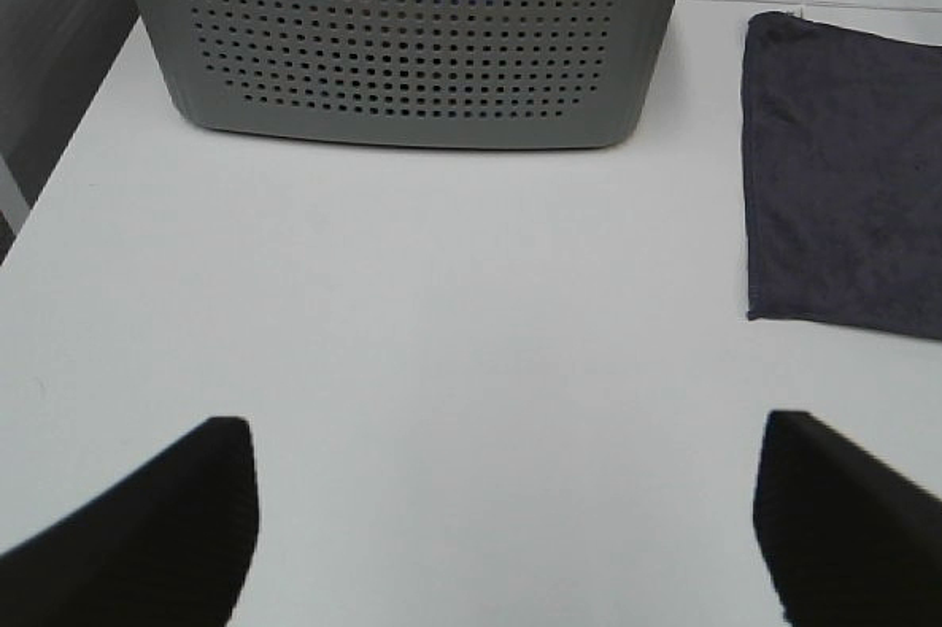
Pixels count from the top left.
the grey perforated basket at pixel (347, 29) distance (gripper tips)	15.6 in
